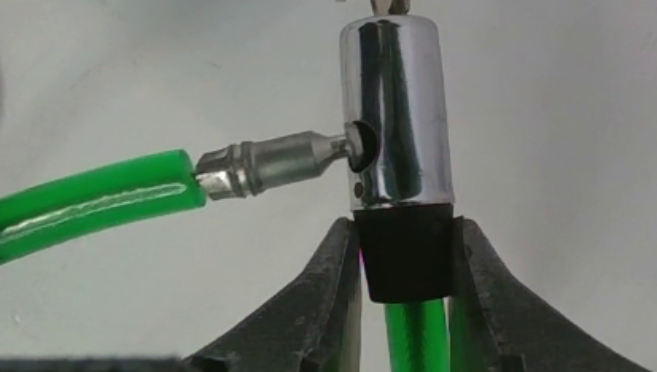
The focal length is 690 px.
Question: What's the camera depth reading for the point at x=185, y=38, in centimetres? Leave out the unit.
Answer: 23.7

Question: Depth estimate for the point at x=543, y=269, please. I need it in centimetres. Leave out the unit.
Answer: 26.3

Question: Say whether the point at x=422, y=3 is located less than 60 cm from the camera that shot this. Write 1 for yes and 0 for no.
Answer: 1

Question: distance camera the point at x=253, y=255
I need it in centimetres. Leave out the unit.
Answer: 24.5

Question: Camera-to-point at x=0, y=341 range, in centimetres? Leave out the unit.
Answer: 23.5

